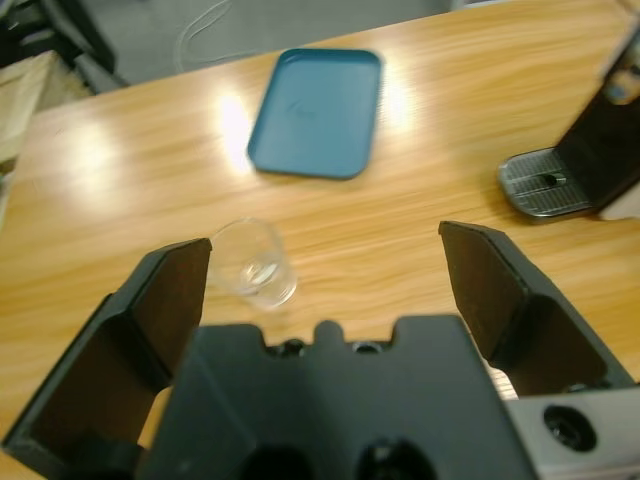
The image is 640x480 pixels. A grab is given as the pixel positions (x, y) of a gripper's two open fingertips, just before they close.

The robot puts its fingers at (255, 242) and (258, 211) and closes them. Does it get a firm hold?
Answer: Yes

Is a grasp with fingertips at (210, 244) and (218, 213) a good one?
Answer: No

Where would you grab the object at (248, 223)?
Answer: [[252, 242], [255, 209]]

